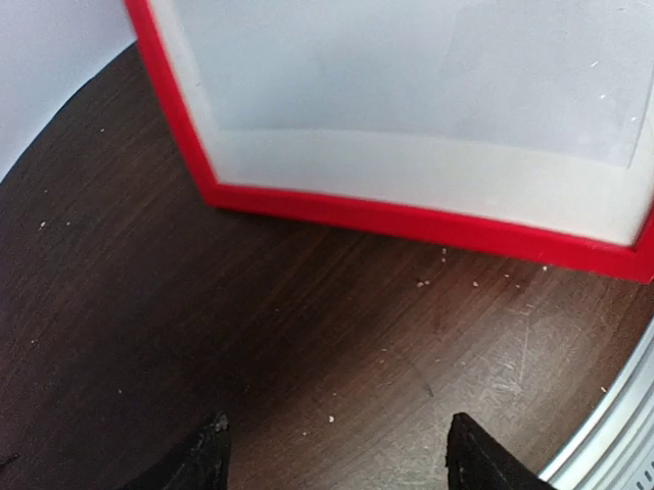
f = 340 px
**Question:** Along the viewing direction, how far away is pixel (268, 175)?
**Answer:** Approx. 25.3 centimeters.

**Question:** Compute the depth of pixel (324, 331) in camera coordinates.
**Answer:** Approx. 25.5 centimeters.

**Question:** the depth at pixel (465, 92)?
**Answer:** Approx. 16.5 centimeters.

